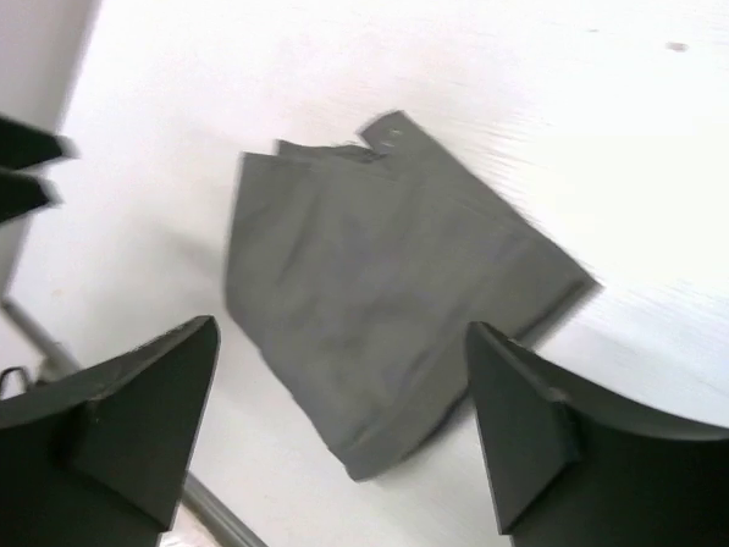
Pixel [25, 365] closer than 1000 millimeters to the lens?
Yes.
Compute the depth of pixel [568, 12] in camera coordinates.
13.7 inches.
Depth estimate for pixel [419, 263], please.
14.6 inches.
